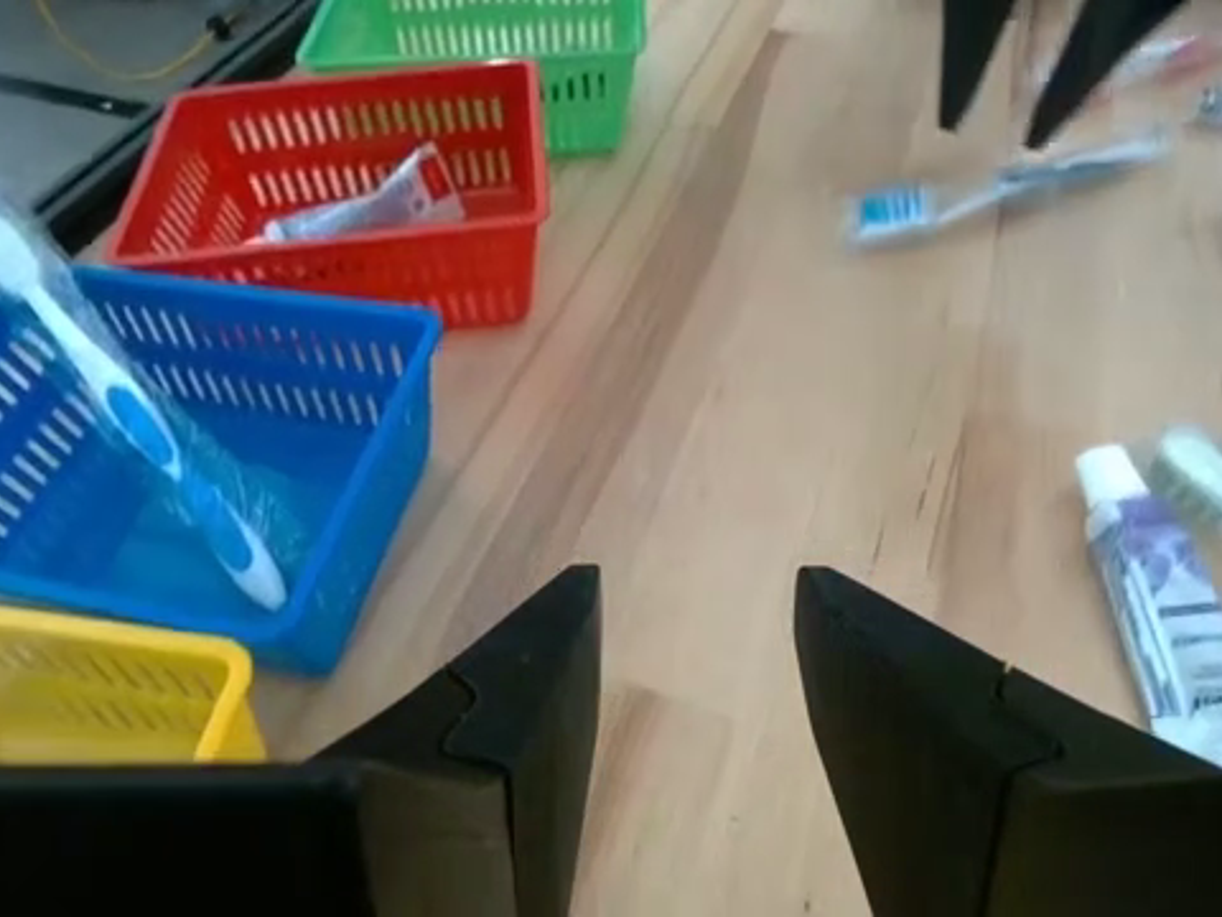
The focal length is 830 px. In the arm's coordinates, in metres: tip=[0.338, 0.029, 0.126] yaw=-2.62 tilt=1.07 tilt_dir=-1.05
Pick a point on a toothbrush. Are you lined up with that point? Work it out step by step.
Toothbrush: at (1, 250)
Going straight down, the gripper lands at: (678, 882)
Offset right in the image ≈ -0.204 m
Offset up in the image ≈ 0.157 m
Image right, in the arm's axes = (cos(yaw), sin(yaw)) = (cos(-2.62), sin(-2.62)) = (-0.867, -0.498)
Image up, in the arm's axes = (-sin(yaw), cos(yaw)) = (0.498, -0.867)
Move = offset right * image right + offset up * image up = -0.204 * (-0.867, -0.498) + 0.157 * (0.498, -0.867) = (0.255, -0.035) m
New position = tip + move = (0.338, 0.029) + (0.255, -0.035) = (0.593, -0.006) m
Length of the move = sqrt(0.255^2 + (-0.035)^2) = 0.257 m
Lined up (within 0.02 m)? 0.257 >= 0.02, so no
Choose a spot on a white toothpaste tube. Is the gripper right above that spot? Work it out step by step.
White toothpaste tube: at (1207, 699)
Going straight down, the gripper lands at: (678, 882)
Offset right in the image ≈ 0.147 m
Offset up in the image ≈ 0.041 m
Image right, in the arm's axes = (cos(yaw), sin(yaw)) = (cos(-2.62), sin(-2.62)) = (-0.867, -0.498)
Image up, in the arm's axes = (-sin(yaw), cos(yaw)) = (0.498, -0.867)
Move = offset right * image right + offset up * image up = 0.147 * (-0.867, -0.498) + 0.041 * (0.498, -0.867) = (-0.107, -0.109) m
New position = tip + move = (0.338, 0.029) + (-0.107, -0.109) = (0.231, -0.080) m
Length of the move = sqrt((-0.107)^2 + (-0.109)^2) = 0.153 m
Lined up (within 0.02 m)? 0.153 >= 0.02, so no
